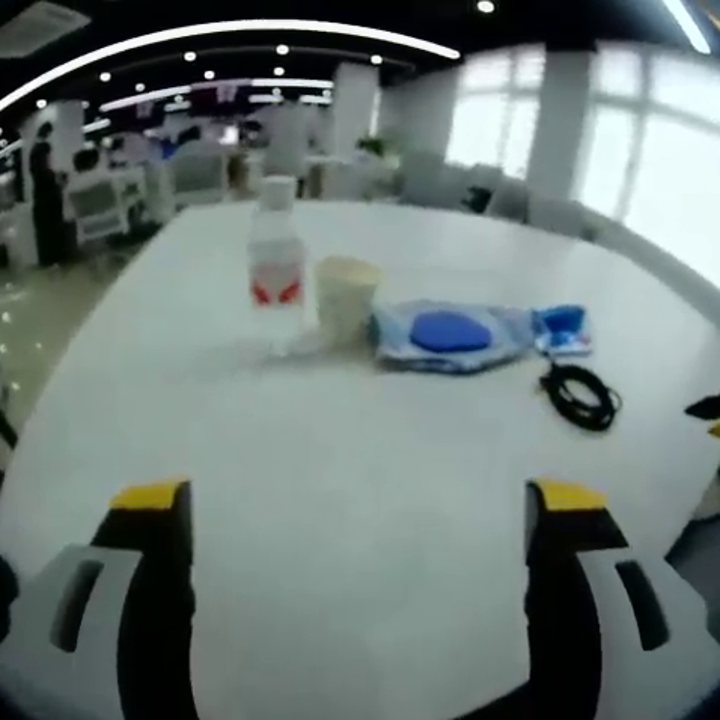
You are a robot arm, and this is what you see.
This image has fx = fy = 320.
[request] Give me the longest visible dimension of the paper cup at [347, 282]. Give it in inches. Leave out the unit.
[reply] 4
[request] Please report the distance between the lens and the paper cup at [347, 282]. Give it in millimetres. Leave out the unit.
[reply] 299
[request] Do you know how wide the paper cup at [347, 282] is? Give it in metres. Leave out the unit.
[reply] 0.05
